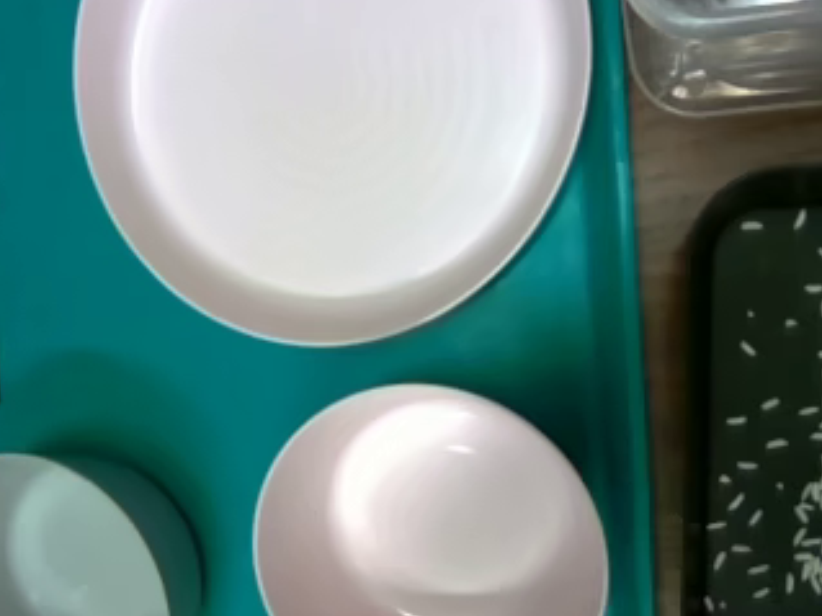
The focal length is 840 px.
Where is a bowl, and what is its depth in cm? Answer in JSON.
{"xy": [431, 542], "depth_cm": 31.0}
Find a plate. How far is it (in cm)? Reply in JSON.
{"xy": [333, 88], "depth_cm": 29.9}
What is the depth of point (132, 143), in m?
0.315
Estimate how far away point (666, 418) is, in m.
0.292
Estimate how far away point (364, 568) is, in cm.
31.7
